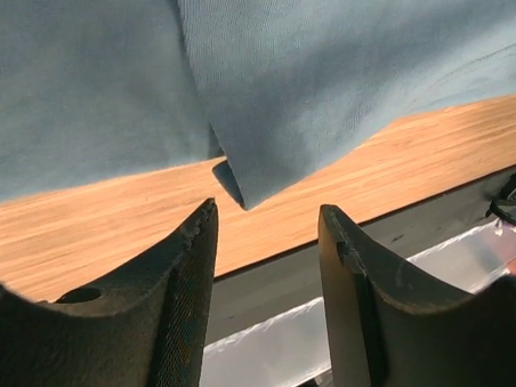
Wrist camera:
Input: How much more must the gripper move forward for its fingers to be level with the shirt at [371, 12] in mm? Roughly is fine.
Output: 28
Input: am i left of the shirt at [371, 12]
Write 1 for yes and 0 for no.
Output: 1
